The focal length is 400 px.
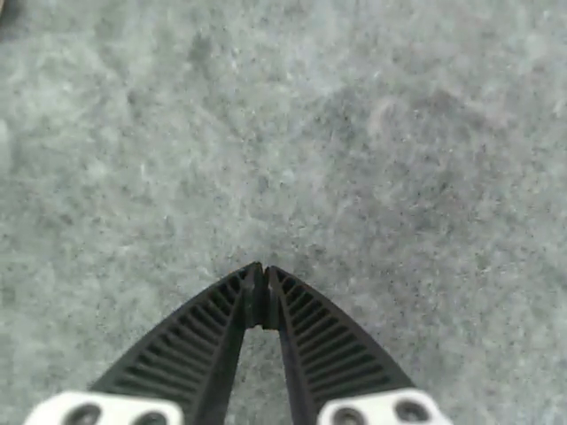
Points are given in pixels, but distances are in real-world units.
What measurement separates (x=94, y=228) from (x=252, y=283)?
0.053 meters

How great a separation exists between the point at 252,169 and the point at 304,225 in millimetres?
26

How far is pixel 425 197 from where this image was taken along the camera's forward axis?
145 mm

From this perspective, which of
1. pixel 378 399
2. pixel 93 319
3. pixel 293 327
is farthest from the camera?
pixel 93 319

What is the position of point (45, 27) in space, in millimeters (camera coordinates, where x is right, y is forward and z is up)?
(-72, 125, 56)

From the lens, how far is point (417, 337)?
14.2 cm

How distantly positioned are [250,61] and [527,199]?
0.114m

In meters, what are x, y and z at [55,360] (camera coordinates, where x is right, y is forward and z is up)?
(-0.068, 0.123, -0.046)

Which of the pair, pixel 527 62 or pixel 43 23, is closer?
pixel 43 23

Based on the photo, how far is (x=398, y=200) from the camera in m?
0.143

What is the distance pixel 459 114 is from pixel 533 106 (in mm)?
32

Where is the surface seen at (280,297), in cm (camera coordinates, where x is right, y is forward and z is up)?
(0.0, 11.1, -2.5)

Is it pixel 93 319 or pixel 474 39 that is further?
pixel 474 39

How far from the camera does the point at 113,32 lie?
12.8 centimetres

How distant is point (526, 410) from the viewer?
148mm

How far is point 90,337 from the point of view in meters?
0.125

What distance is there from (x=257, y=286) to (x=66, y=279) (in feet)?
0.195

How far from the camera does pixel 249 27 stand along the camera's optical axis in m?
0.136

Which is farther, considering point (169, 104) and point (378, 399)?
point (169, 104)

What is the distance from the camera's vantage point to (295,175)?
0.449 ft

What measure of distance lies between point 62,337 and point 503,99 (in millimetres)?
173

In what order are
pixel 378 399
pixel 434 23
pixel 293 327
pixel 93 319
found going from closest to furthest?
pixel 378 399 < pixel 293 327 < pixel 93 319 < pixel 434 23

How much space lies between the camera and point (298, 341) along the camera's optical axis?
0.094 m
